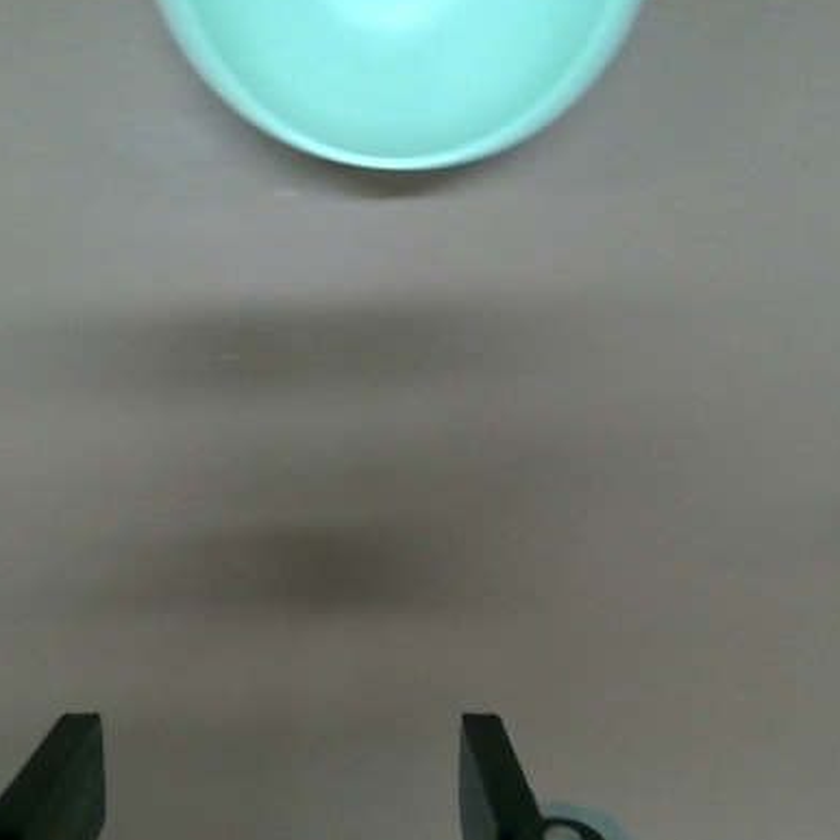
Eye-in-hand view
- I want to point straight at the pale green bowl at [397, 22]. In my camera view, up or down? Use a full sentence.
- To point straight at the pale green bowl at [397, 22], the robot's hand shifts in its camera picture up.
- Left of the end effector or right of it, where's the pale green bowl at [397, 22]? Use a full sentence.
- From the hand's current position, the pale green bowl at [397, 22] is to the right.
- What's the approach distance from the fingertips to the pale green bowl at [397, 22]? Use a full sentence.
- To be level with the pale green bowl at [397, 22], the gripper must still advance 12.4 centimetres.
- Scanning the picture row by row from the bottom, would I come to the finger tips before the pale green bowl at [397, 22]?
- Yes.
